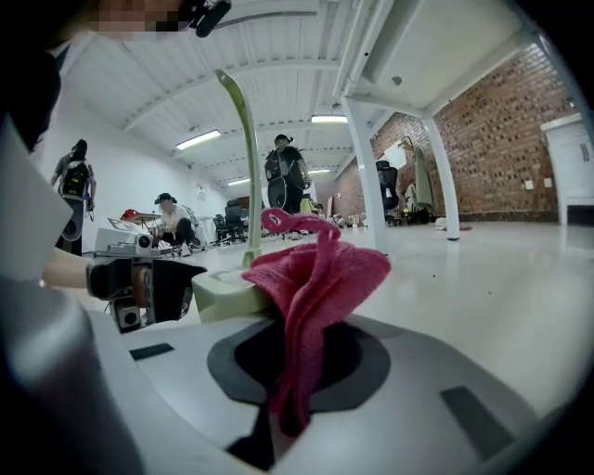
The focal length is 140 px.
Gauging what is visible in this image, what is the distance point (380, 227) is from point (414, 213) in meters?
2.12

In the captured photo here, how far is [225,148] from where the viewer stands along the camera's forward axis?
11.826ft

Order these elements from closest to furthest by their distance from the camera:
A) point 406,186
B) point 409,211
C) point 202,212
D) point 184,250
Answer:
point 184,250
point 409,211
point 406,186
point 202,212

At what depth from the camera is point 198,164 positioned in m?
4.00

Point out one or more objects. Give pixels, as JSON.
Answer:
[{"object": "red cloth", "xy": [321, 279]}]

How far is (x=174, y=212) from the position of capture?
5.135 feet

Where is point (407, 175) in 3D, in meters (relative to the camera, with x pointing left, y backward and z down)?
(-2.221, -2.346, -1.292)

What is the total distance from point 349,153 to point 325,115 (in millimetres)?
2801

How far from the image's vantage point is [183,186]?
3.44 metres

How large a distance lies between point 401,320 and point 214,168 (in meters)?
6.28

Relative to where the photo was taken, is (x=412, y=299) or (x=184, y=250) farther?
(x=184, y=250)

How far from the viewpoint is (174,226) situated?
60.57 inches

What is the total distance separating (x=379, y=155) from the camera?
3.11 meters

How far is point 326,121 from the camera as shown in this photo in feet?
10.04

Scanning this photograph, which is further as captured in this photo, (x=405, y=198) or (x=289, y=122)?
(x=289, y=122)

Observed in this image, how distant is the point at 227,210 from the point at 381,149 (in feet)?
14.22

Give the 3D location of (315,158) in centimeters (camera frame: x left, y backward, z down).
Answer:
(-57.0, -519.6, -323.3)

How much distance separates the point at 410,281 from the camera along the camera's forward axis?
256mm
